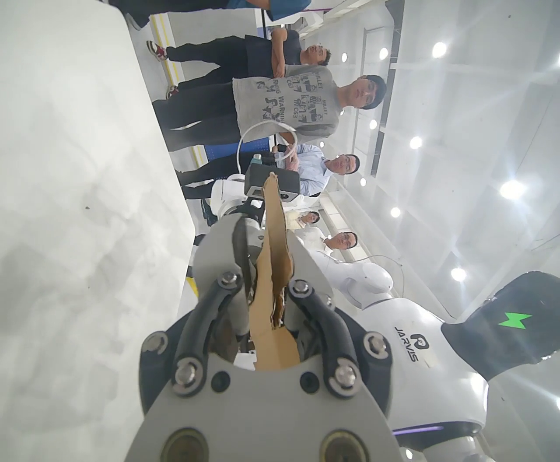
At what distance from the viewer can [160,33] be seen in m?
1.877

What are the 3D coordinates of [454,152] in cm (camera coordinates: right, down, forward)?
(241.7, -106.9, 255.8)

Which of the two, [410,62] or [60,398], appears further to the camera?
[410,62]

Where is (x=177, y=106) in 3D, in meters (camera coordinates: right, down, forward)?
(-0.578, -0.824, 1.315)

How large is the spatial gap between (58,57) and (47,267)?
0.268 metres

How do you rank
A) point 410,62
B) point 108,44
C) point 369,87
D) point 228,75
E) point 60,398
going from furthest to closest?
1. point 410,62
2. point 228,75
3. point 369,87
4. point 108,44
5. point 60,398

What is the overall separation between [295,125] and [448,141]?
2.624m

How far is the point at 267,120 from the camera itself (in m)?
1.272

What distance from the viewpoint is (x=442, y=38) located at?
7.432 feet

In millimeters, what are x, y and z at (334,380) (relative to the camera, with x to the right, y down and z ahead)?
(18, 40, 56)

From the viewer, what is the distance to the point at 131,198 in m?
0.376

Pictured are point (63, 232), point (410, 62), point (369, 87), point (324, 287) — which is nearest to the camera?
point (324, 287)

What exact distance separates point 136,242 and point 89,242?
0.354ft

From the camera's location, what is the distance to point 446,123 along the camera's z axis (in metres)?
2.559

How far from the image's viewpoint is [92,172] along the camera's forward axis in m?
0.289

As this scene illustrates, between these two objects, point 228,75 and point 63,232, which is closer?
point 63,232

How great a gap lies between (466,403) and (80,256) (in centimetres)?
66.3

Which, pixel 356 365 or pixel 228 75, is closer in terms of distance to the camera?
pixel 356 365

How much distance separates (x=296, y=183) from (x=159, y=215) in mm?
363

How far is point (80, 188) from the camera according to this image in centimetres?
26.5

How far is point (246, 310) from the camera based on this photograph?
9.1 cm

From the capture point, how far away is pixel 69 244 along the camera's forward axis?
9.33 inches

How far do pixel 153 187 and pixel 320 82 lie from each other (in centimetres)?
130.9
